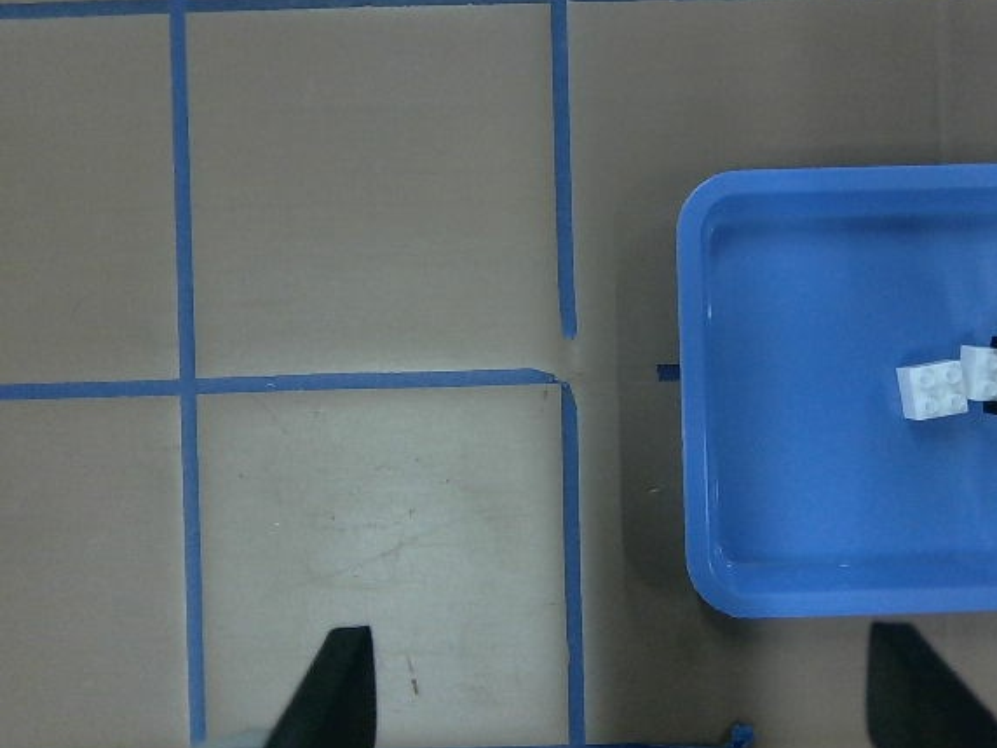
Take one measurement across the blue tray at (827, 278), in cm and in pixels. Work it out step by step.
Physical size ≈ 26.4 cm
Opposite edges: (895, 168), (905, 611)
Apparent size = √((905 − 895)² + (611 − 168)²) = 443 px
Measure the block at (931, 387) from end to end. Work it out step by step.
Physical size ≈ 3.3 cm
Opposite edges: (928, 363), (936, 418)
Apparent size = √((936 − 928)² + (418 − 363)²) = 56 px
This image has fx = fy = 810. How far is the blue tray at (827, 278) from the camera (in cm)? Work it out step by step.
Distance from the camera = focal length × physical size / apparent size = 810 × 26.4 / 443 = 48.3 cm
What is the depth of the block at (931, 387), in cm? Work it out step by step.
Distance from the camera = focal length × physical size / apparent size = 810 × 3.3 / 56 = 47.7 cm
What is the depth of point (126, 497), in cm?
51.3
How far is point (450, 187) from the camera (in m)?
0.512
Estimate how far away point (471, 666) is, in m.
0.512
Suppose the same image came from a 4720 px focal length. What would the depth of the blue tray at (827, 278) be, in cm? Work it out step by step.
Distance from the camera = focal length × physical size / apparent size = 4720 × 26.4 / 443 = 281.3 cm
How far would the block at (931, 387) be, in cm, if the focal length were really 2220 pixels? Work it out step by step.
Distance from the camera = focal length × physical size / apparent size = 2220 × 3.3 / 56 = 130.8 cm
